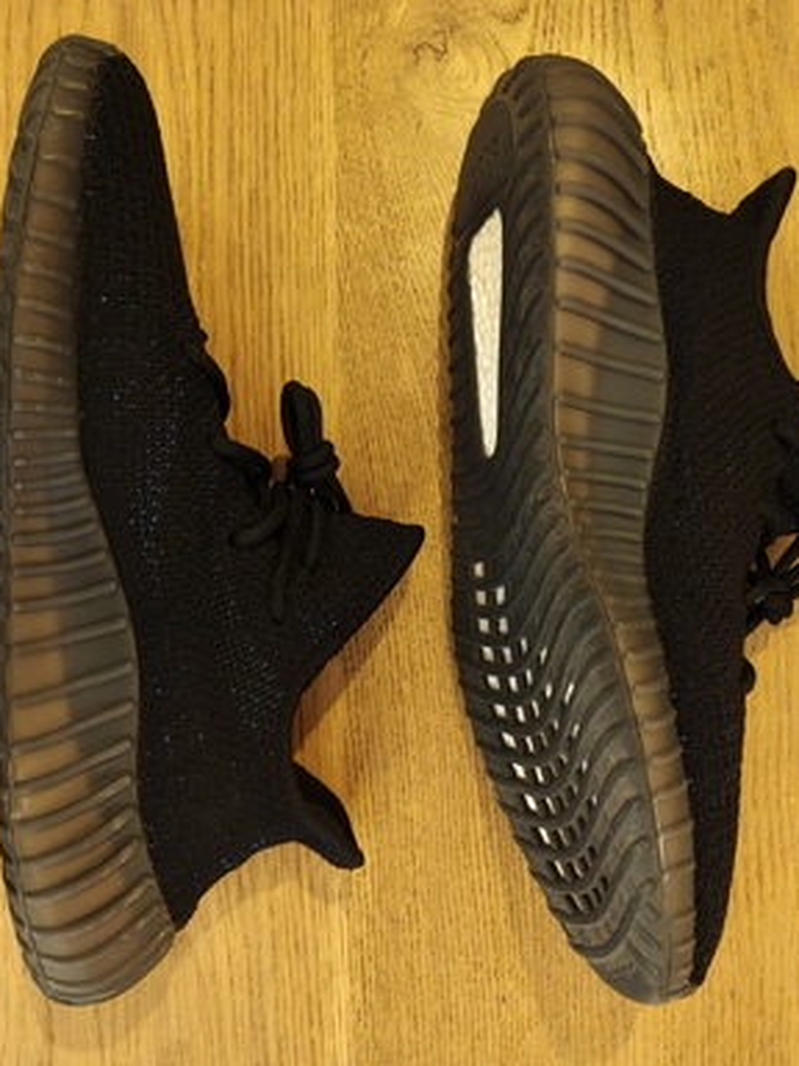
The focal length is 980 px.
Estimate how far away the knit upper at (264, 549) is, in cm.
32.1
